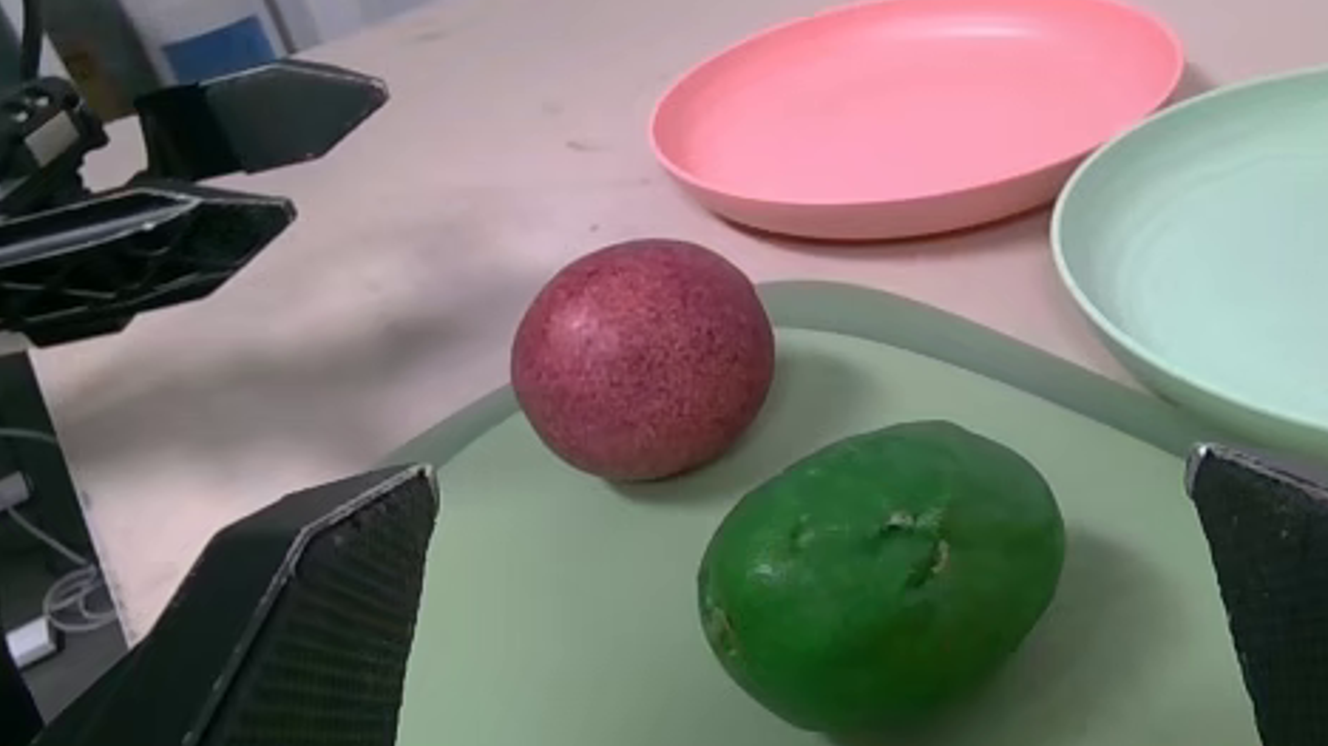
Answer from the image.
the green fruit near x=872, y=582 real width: 66 millimetres
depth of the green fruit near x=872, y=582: 187 millimetres
